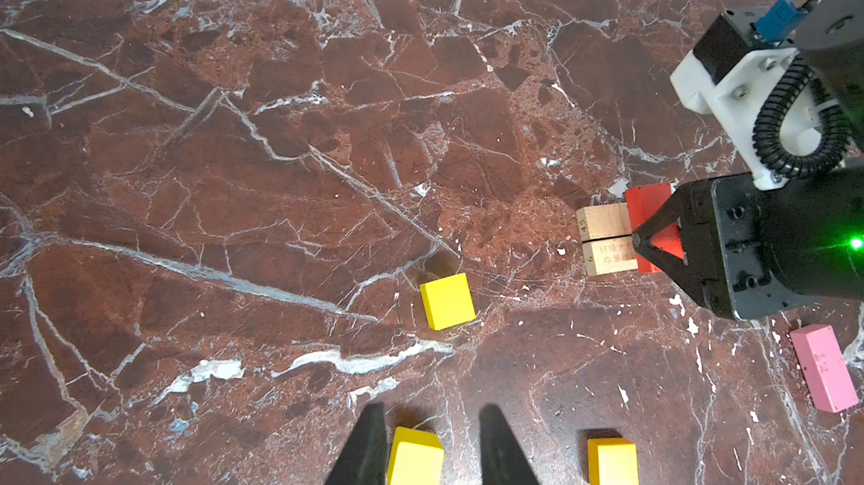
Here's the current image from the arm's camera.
Determine the vertical component, in the gripper camera image, of the yellow cube at pixel (415, 464)'s offset from the gripper's pointing line. (in metres) No need to be exact. Use signs: + is up. Answer: -0.15
